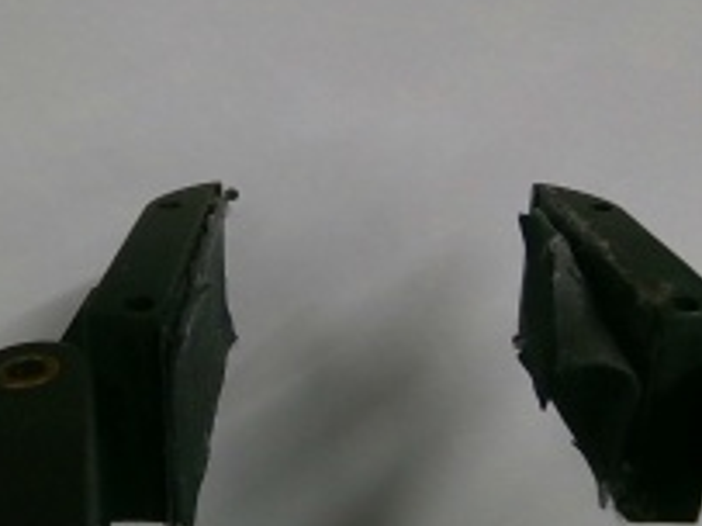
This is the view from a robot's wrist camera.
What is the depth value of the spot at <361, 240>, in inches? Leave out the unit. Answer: 5.4
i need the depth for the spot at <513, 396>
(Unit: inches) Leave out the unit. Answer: 5.1
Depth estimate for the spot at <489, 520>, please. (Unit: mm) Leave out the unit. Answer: 117
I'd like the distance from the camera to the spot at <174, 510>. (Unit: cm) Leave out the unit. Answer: 7.4
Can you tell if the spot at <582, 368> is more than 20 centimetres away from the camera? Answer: No.
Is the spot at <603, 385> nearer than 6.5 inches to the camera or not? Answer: Yes.
